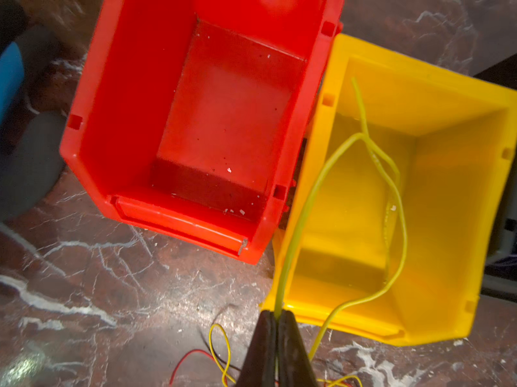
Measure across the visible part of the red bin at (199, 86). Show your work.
True span ≈ 12.0 cm
Edges: (85, 66), (303, 133)
Apparent span = √((303 - 85)² + (133 - 66)²) = 228 px
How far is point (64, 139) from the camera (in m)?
0.115
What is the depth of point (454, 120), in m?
0.158
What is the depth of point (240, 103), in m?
0.194
